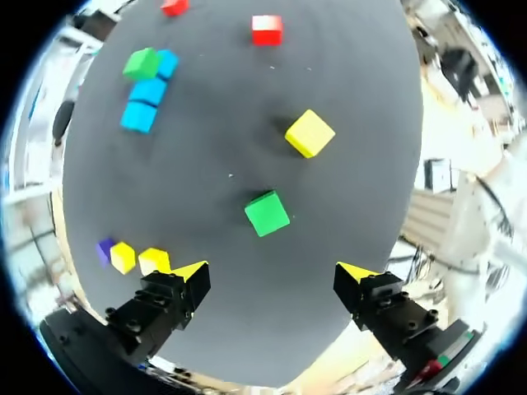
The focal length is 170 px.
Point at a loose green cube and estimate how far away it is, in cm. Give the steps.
Location: (268, 212)
Opposite edges: (250, 222), (283, 206)
Apparent span = sqrt((283 - 250)^2 + (222 - 206)^2) = 37 px
Real span ≈ 3.1 cm
Depth = focal length * real span / apparent span = 170 * 3.1 / 37 = 14.2 cm
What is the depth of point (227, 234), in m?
0.182
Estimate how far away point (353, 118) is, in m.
0.159
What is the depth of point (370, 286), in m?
0.061
